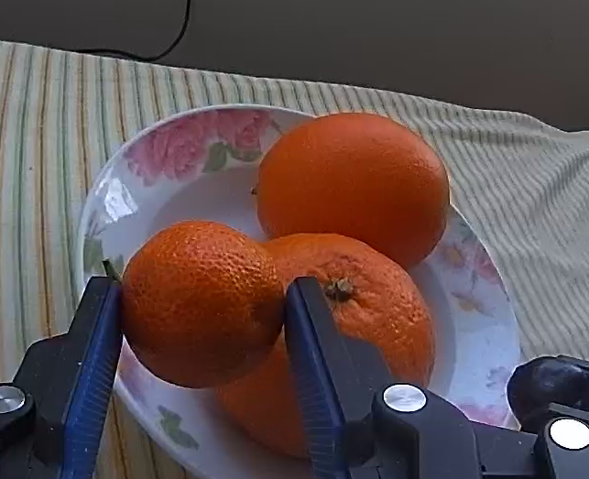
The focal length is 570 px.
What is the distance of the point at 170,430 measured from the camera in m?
0.145

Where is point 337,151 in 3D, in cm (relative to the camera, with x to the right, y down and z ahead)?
(1.6, -3.1, 20.1)

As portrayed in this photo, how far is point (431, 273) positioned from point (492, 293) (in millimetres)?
29

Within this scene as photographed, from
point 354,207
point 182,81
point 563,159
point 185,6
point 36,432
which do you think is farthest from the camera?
point 185,6

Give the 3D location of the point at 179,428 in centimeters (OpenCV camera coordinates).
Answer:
(-3.0, 5.3, 14.9)

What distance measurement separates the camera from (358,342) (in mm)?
101

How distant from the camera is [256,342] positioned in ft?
0.385

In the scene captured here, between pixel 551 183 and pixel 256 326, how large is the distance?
1.116ft

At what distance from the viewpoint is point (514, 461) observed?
0.077m

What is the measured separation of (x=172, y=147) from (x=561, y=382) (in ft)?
0.542

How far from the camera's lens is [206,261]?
0.115m

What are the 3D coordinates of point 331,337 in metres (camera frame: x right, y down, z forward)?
(0.007, 0.018, 0.101)

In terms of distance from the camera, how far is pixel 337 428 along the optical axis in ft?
0.265

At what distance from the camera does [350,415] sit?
82 mm

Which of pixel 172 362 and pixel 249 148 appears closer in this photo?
pixel 172 362

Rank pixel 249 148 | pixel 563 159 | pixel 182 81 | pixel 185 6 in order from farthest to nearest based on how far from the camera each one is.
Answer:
pixel 185 6, pixel 563 159, pixel 182 81, pixel 249 148

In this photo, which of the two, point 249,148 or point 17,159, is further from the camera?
point 249,148

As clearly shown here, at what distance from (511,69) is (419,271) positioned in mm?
550

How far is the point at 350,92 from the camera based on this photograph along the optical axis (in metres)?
0.351

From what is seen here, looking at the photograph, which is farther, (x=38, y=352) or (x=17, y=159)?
(x=17, y=159)

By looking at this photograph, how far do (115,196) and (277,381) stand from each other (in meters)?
0.086

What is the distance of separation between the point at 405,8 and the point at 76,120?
0.435 m

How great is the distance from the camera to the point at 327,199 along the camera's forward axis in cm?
19.8
